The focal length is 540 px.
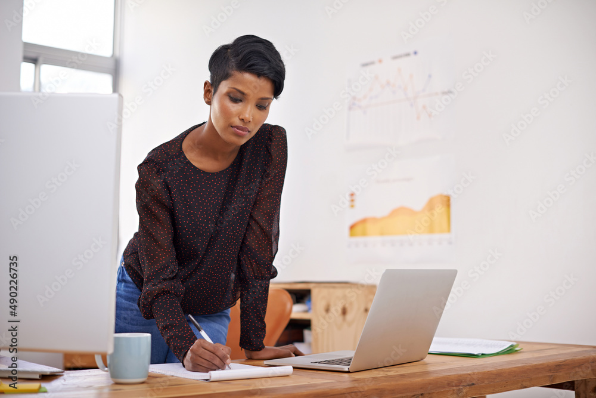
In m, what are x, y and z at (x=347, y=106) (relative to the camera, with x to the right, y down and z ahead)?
(0.28, -0.52, 3.07)

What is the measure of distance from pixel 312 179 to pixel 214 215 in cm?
202

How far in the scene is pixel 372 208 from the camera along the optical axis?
2895mm

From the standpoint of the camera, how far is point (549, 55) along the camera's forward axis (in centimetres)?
229

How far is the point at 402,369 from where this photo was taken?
1.00 metres

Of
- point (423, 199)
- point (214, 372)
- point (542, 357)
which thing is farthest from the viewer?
point (423, 199)

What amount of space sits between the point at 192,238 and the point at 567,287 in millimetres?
1624

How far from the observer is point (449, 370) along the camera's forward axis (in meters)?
0.96

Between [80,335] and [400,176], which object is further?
[400,176]

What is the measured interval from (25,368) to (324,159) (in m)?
2.43

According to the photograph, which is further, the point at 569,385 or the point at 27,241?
the point at 569,385

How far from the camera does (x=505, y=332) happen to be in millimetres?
2326

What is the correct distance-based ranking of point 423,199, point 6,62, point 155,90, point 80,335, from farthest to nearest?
point 155,90 → point 423,199 → point 6,62 → point 80,335

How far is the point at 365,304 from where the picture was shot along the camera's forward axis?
2.73 m

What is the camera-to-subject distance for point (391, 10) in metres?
2.92

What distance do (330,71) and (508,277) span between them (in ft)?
5.08

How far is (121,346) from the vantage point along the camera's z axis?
2.71 ft

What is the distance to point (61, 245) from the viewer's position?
2.34ft

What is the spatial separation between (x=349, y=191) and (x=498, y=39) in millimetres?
1077

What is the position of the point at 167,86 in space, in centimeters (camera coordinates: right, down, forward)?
(-101, -86, 420)

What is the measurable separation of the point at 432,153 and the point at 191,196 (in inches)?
67.6

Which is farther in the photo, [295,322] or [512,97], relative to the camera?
[295,322]

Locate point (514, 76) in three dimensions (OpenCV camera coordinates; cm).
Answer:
(96, -54, 240)
